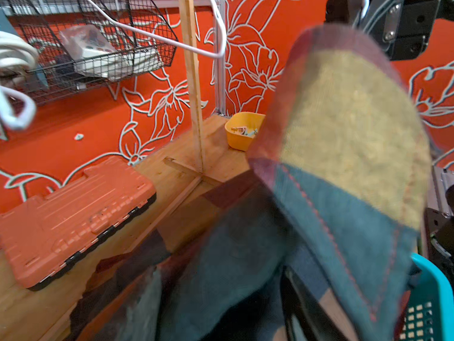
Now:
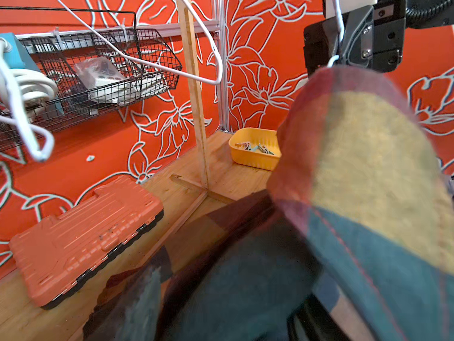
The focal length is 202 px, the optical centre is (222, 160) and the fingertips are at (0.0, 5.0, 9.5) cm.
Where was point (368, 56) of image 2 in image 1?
[390, 39]
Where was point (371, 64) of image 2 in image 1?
[392, 49]
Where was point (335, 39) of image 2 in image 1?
[357, 14]
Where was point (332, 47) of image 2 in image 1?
[351, 24]
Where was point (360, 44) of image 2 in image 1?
[383, 24]
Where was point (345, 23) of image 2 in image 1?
out of view
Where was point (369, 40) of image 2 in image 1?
[395, 21]
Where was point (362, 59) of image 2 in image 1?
[383, 41]
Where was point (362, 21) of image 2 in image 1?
out of view
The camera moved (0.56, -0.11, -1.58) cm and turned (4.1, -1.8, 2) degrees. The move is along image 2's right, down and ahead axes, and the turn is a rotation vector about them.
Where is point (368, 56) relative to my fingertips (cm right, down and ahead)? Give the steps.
Match in image 1: (390, 39)
Lens distortion: small, but non-square pixels can throw off triangulation
Depth by eye ≈ 21.9 cm
Right of the camera ≈ 15.9 cm
Down from the camera ≈ -10.7 cm
Offset = (right, down, depth) − fingertips = (15.9, -10.7, 21.9) − (0.0, 5.0, 9.5) = (15.9, -15.7, 12.4) cm
Between the fingers? no
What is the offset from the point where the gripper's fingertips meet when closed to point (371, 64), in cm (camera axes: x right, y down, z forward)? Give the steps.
Match in image 1: (392, 49)
Lens distortion: small, but non-square pixels can throw off triangulation
Depth by eye ≈ 22.5 cm
Right of the camera ≈ 16.6 cm
Down from the camera ≈ -10.1 cm
Offset = (right, down, depth) − fingertips = (16.6, -10.1, 22.5) − (0.0, 5.0, 9.5) = (16.6, -15.1, 13.0) cm
Between the fingers? no
